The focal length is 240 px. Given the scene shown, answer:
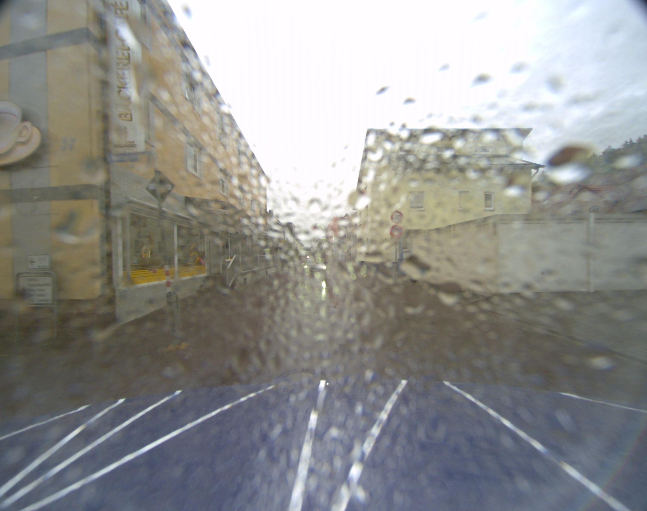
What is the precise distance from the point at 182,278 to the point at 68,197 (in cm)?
419

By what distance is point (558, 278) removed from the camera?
24.0 ft

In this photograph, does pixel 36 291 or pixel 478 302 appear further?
pixel 478 302

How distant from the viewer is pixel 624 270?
7.44m

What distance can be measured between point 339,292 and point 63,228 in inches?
353

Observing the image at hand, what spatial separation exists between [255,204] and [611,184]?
1427 inches

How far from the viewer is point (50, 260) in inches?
206

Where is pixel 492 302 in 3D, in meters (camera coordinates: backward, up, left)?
(-7.14, -1.42, -5.03)

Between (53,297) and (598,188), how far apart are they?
127 feet

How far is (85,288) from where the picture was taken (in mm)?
5111

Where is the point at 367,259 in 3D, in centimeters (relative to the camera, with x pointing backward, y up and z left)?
(-2064, -36, -382)

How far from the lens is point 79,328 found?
17.1 ft

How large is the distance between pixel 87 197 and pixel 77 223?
576 mm

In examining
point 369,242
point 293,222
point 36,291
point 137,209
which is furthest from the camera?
point 293,222

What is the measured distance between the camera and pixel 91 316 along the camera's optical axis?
5.15 m

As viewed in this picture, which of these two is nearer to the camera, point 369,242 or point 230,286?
point 230,286

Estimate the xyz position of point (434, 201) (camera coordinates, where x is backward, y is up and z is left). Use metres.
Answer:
(-16.39, 3.67, -7.58)

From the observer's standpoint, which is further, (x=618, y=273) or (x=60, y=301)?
(x=618, y=273)

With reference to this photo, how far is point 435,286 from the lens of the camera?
1061cm

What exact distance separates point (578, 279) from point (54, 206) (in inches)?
549

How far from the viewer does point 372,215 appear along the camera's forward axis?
742 inches

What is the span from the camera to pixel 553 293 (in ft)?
24.0

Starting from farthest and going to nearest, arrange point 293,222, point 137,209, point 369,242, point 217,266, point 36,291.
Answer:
point 293,222 > point 369,242 > point 217,266 > point 137,209 > point 36,291
